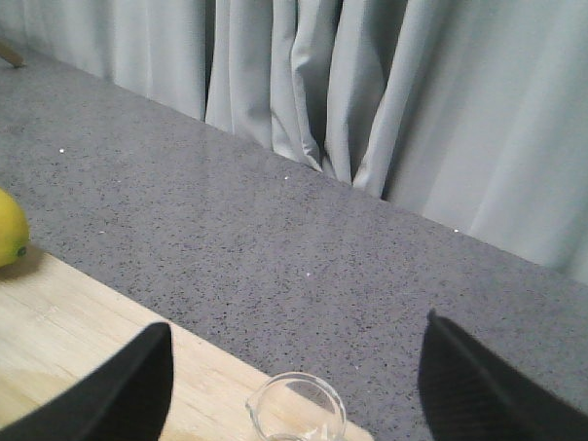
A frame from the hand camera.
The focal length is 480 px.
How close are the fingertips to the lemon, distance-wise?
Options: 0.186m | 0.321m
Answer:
0.321m
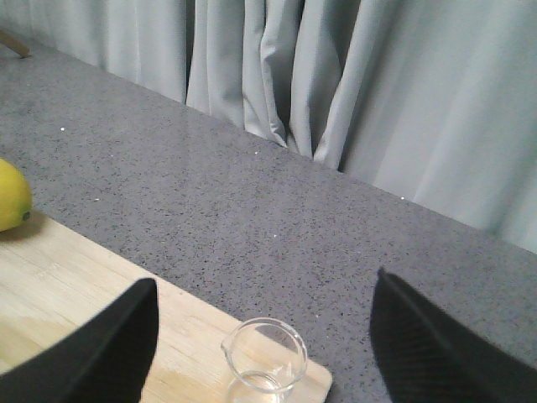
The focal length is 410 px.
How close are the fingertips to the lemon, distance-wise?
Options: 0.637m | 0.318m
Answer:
0.318m
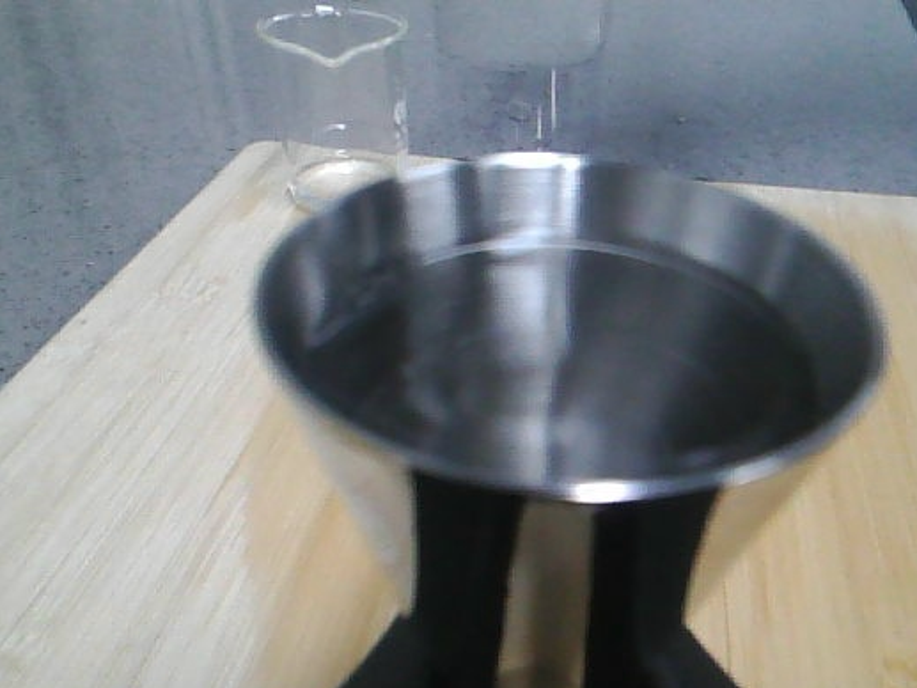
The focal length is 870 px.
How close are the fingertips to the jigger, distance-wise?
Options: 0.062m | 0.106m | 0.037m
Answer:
0.037m
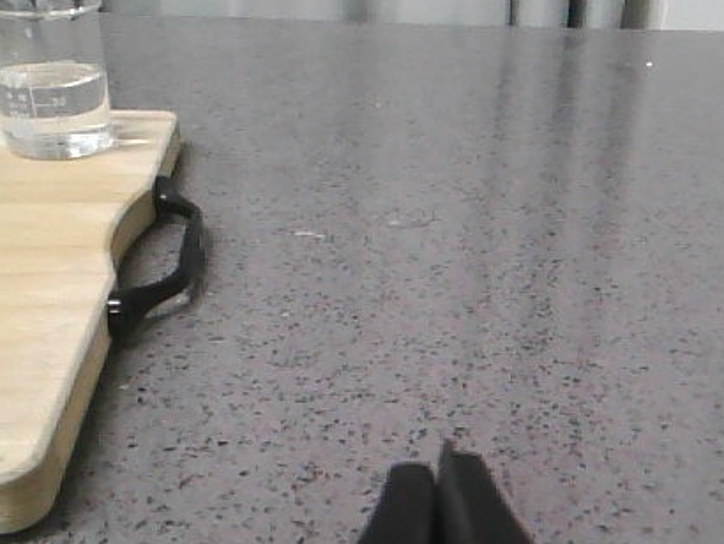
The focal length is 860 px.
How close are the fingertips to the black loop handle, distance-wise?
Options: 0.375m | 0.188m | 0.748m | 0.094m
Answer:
0.188m
